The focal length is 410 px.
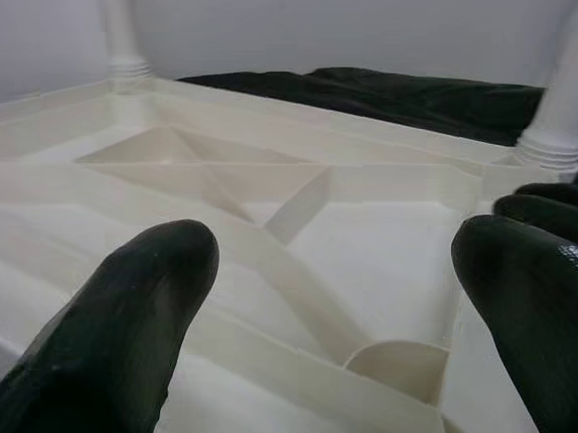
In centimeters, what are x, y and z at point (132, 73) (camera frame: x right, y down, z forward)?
(-19.3, -17.7, 50.7)

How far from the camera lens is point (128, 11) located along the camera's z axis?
1.585 feet

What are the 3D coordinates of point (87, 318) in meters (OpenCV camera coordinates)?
(-0.030, 0.015, 0.063)

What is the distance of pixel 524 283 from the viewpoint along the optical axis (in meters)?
0.076

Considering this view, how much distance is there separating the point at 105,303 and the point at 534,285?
0.074 meters

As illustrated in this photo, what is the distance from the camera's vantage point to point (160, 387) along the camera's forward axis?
74 millimetres

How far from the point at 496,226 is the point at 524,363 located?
0.029 m

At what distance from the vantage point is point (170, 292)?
7.5 cm

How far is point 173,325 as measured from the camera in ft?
0.259

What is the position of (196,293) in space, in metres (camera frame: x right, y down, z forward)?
(-0.020, 0.017, 0.091)

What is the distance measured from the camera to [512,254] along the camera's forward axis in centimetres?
8.1

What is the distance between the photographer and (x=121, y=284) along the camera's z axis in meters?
0.068

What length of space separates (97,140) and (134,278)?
1.510ft

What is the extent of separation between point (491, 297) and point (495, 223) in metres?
0.016

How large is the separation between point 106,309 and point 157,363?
0.015m

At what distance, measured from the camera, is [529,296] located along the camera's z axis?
2.93 inches

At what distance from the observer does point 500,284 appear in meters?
0.084

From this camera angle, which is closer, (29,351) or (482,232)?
(29,351)

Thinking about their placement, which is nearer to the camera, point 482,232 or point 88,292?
point 88,292
